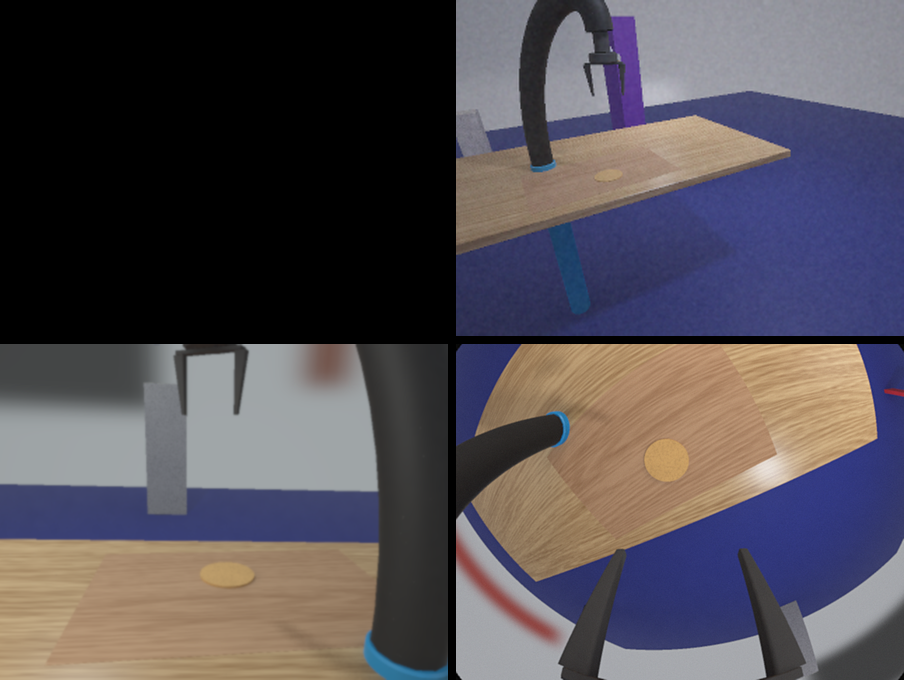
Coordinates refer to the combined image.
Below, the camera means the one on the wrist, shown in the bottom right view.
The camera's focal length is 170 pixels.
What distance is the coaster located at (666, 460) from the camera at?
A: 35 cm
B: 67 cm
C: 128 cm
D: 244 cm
A

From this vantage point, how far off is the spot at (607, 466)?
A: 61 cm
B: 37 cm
B

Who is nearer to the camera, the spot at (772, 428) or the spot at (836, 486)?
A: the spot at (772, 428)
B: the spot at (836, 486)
A

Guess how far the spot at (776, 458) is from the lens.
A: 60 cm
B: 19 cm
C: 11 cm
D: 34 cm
D

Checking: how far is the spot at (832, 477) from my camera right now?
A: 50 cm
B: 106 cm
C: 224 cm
B

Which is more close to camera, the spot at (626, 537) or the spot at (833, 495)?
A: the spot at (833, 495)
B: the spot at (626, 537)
B

